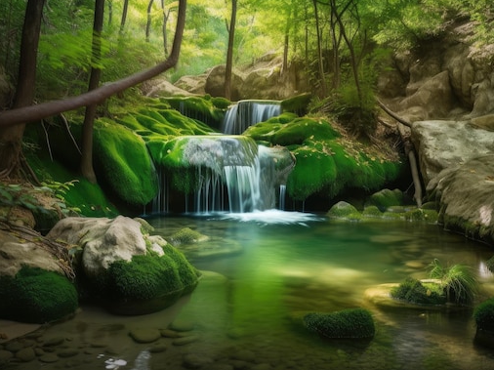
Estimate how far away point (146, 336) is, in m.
3.785
